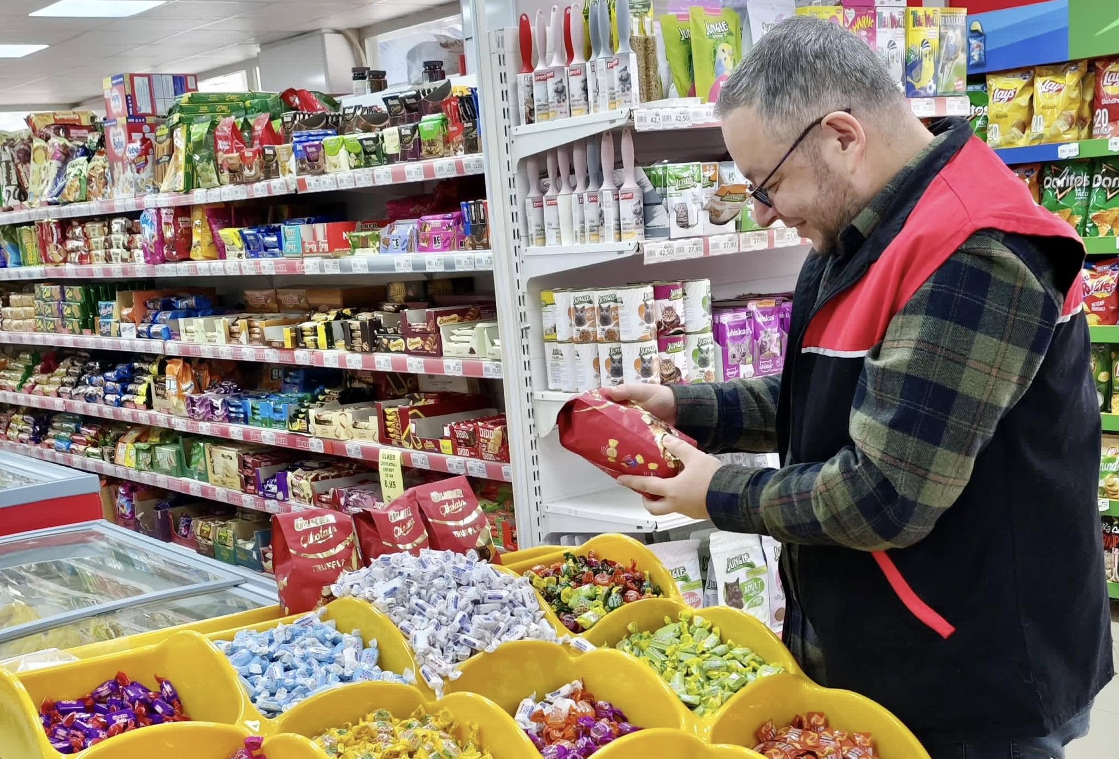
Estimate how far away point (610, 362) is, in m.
3.00
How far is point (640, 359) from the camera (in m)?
2.93
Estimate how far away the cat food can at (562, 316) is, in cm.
310.4
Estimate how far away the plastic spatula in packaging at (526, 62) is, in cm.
311.5
